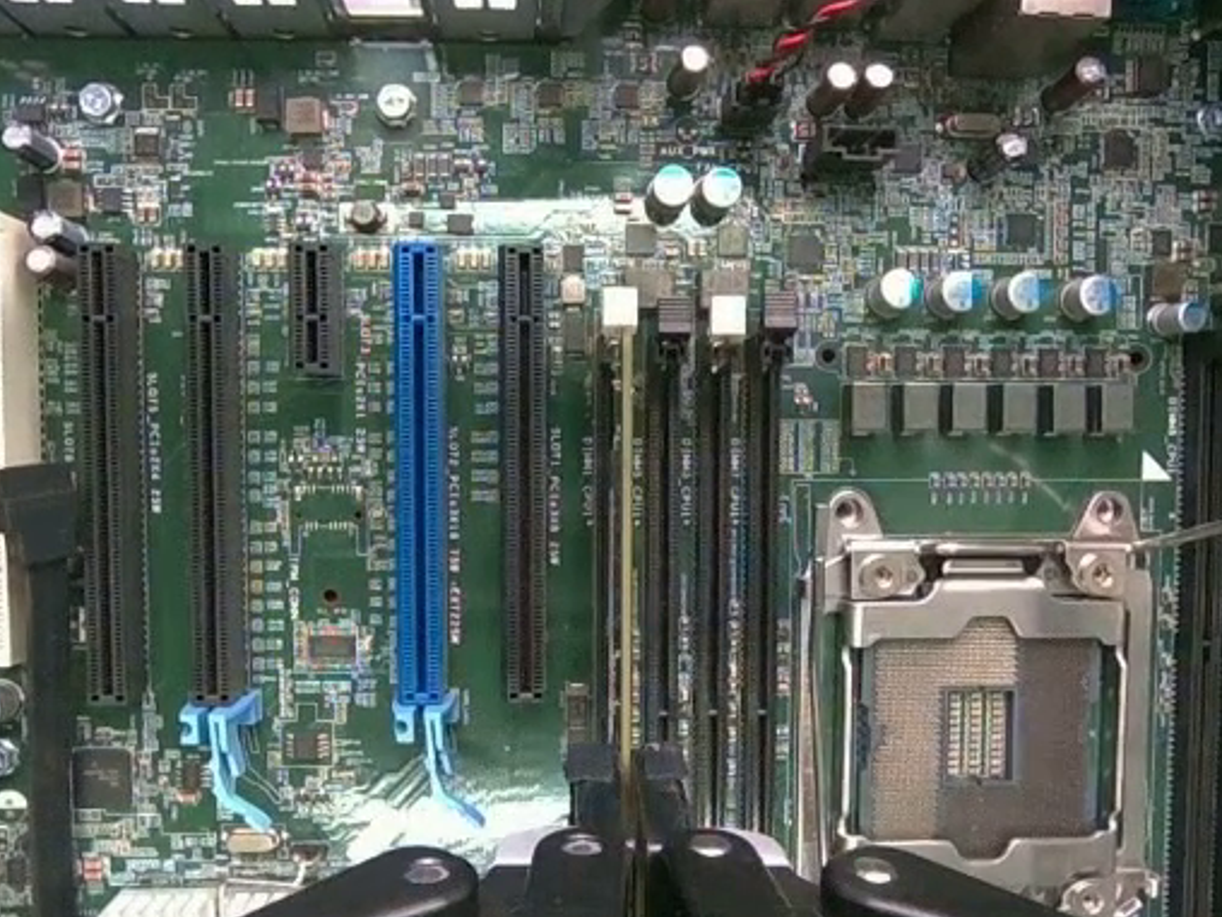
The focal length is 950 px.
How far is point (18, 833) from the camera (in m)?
0.195
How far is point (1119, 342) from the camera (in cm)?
19.9
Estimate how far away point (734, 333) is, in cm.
17.6
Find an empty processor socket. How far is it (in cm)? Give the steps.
Pixel: (980, 725)
Endpoints: (835, 709), (1150, 704)
Span in pixels = √((1150 − 835)² + (709 − 704)²) = 315 px
Actual span ≈ 6.9 cm
Distance from the camera = focal length × actual span ÷ span in pixels = 950 × 6.9 ÷ 315 = 20.8 cm
